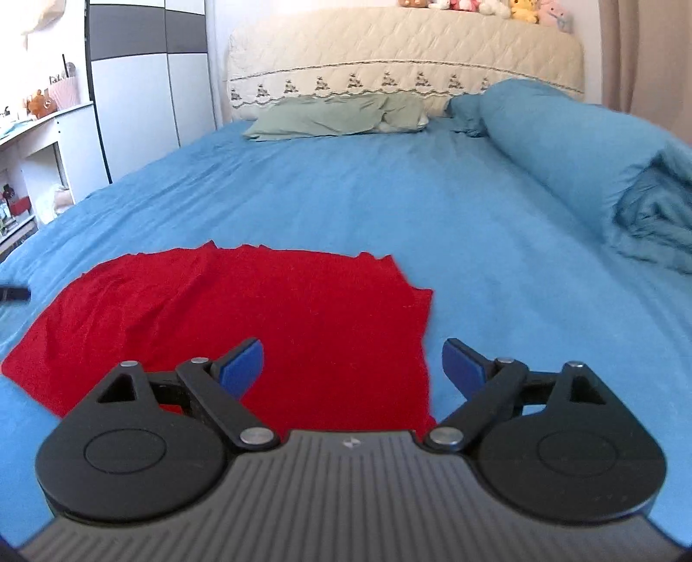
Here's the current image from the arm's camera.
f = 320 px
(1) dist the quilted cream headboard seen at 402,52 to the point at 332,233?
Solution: It comes to 125.5cm.
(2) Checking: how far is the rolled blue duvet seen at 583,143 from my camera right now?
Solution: Maybe 37.1cm.
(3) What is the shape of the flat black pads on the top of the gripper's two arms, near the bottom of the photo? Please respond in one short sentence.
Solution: The pads are roughly circular.
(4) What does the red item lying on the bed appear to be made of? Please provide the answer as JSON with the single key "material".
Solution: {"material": "fabric"}
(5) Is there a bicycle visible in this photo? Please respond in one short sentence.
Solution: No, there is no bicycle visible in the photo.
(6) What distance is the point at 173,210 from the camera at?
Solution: Its depth is about 53.4cm.
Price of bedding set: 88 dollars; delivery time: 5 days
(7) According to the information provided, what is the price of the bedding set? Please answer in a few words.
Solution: 88 dollars
